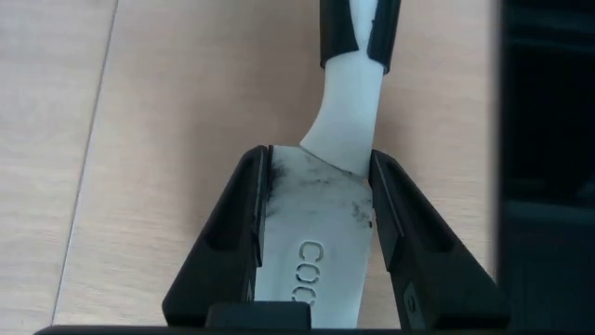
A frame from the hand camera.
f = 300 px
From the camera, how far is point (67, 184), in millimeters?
About 150 millimeters
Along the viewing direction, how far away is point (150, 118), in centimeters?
About 15.7 centimeters
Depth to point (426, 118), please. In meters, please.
About 0.160 meters
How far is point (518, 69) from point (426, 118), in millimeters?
About 60 millimeters
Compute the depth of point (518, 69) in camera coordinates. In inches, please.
About 6.5 inches
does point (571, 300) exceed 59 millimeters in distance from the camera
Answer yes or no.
Yes
